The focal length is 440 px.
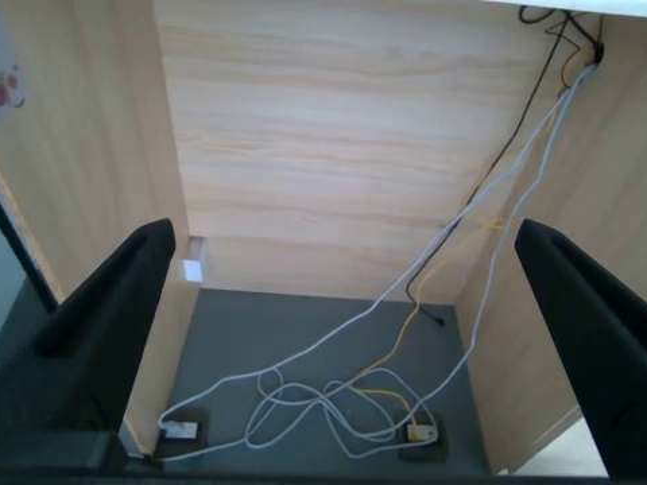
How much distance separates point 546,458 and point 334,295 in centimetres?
60.3

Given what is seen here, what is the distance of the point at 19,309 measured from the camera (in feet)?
3.747

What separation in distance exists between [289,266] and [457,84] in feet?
1.903

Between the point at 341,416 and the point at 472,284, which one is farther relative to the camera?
the point at 472,284

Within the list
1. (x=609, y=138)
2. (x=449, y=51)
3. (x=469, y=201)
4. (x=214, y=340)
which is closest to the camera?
(x=609, y=138)

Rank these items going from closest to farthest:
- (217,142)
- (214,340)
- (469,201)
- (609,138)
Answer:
(609,138) < (217,142) < (469,201) < (214,340)

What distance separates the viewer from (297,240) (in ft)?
3.592

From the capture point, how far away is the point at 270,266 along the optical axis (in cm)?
115.9

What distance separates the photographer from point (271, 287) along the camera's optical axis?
1.221 m

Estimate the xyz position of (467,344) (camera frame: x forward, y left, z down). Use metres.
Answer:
(1.154, -0.363, 0.260)

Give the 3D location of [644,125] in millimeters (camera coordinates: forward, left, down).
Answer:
(649, -448, -162)

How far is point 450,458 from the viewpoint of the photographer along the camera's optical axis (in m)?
0.999

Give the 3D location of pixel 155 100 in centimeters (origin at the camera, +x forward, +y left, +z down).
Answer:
(78.2, 28.7, -24.2)

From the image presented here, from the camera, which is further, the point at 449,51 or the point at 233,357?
the point at 233,357

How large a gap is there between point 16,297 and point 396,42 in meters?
1.101

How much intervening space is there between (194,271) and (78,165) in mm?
531

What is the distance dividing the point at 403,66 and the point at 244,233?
20.32 inches

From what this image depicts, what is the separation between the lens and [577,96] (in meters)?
0.797

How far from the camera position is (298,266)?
3.800 ft

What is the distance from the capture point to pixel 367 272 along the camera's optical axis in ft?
3.845

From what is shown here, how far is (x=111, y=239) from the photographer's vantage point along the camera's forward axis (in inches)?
25.34

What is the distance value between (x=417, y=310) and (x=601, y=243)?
576 mm

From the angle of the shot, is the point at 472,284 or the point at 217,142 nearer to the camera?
the point at 217,142
